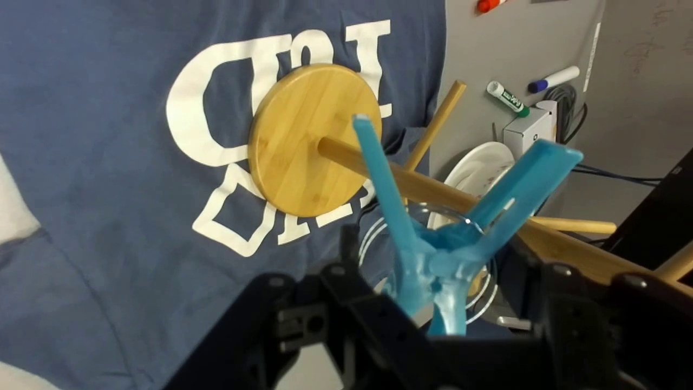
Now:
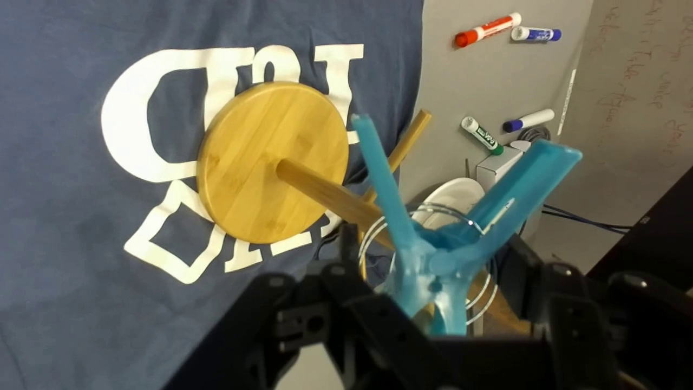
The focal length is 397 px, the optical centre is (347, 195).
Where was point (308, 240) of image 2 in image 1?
[349, 211]
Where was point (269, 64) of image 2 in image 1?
[305, 48]
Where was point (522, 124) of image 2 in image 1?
[547, 84]
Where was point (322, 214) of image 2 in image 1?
[361, 186]
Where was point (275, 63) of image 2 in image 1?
[310, 46]
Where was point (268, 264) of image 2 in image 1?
[315, 235]
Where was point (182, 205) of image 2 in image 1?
[238, 185]
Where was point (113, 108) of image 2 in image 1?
[175, 102]
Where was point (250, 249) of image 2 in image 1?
[298, 222]
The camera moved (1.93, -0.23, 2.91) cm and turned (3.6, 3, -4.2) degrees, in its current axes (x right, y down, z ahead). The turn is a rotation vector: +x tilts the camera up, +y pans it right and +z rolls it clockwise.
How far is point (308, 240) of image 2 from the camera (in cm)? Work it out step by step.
Match in image 1: (349, 211)
Lens distortion: small
With the camera's turn undone = (349, 211) rotated by (-3.6, -3, 4.2) degrees = (326, 235)
Shift in x = 326 − 308 = 18 px
Pixels from centre = 326 − 347 = -21 px
Depth = (focal length × move right − pixels from centre × move ahead) ÷ shift = (397 × 1.93 − (-21) × 2.91) ÷ 18 = (766.21 − (-61.11)) ÷ 18 = 827.32 ÷ 18 = 46.0 cm
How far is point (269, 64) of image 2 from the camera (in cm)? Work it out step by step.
Match in image 1: (305, 48)
Lens distortion: small
With the camera's turn undone = (305, 48) rotated by (-3.6, -3, 4.2) degrees = (295, 72)
Shift in x = 295 − 269 = 26 px
Pixels from centre = 295 − 347 = -52 px
Depth = (focal length × move right − pixels from centre × move ahead) ÷ shift = (397 × 1.93 − (-52) × 2.91) ÷ 26 = (766.21 − (-151.32)) ÷ 26 = 917.53 ÷ 26 = 35.3 cm
